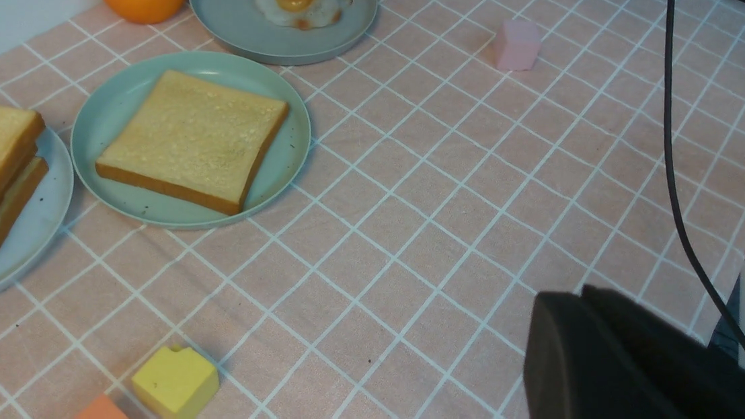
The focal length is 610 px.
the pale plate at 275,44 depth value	0.590 meters.
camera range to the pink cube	0.577 meters.
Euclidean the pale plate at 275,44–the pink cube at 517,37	0.231 meters.
